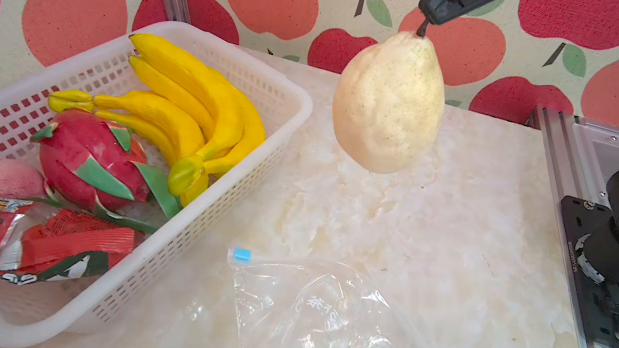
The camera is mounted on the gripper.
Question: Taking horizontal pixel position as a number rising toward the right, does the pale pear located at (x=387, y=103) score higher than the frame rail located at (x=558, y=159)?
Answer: no

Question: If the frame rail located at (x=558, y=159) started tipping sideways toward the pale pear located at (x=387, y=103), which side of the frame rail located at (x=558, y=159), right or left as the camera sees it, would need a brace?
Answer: left

